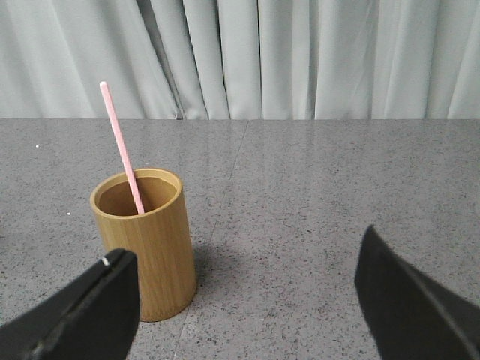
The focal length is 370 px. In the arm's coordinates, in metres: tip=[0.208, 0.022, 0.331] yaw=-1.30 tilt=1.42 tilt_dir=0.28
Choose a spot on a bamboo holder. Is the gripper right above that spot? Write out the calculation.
Bamboo holder: at (146, 241)
Spot straight below the gripper: below the image
Gap right in the image ≈ -0.093 m
Gap up in the image ≈ 0.162 m
Image right, in the arm's axes = (cos(yaw), sin(yaw)) = (cos(-1.30), sin(-1.30)) = (0.267, -0.964)
Image up, in the arm's axes = (-sin(yaw), cos(yaw)) = (0.964, 0.267)
Move = gap right * image right + gap up * image up = -0.093 * (0.267, -0.964) + 0.162 * (0.964, 0.267) = (0.131, 0.133) m
Goal = tip + move = (0.208, 0.022) + (0.131, 0.133) = (0.339, 0.155) m
Length of the move = sqrt(0.131^2 + 0.133^2) = 0.187 m
Lined up (within 0.02 m)? 0.187 >= 0.02, so no
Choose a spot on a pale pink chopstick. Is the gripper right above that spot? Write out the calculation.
Pale pink chopstick: at (121, 146)
Spot straight below the gripper: below the image
Gap right in the image ≈ -0.121 m
Gap up in the image ≈ 0.236 m
Image right, in the arm's axes = (cos(yaw), sin(yaw)) = (cos(-1.30), sin(-1.30)) = (0.267, -0.964)
Image up, in the arm's axes = (-sin(yaw), cos(yaw)) = (0.964, 0.267)
Move = gap right * image right + gap up * image up = -0.121 * (0.267, -0.964) + 0.236 * (0.964, 0.267) = (0.195, 0.180) m
Goal = tip + move = (0.208, 0.022) + (0.195, 0.180) = (0.403, 0.202) m
Length of the move = sqrt(0.195^2 + 0.180^2) = 0.265 m
Lined up (within 0.02 m)? 0.265 >= 0.02, so no
